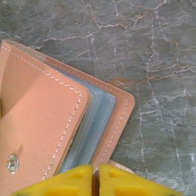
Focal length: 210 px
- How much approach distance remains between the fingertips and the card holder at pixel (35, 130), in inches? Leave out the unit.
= 0.5
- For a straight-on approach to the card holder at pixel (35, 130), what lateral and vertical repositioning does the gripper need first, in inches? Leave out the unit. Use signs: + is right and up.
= (-1.1, 0.6)
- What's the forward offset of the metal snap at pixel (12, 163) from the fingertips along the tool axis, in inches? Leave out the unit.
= 0.5
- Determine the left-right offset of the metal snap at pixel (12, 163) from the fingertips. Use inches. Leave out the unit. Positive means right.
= -1.7
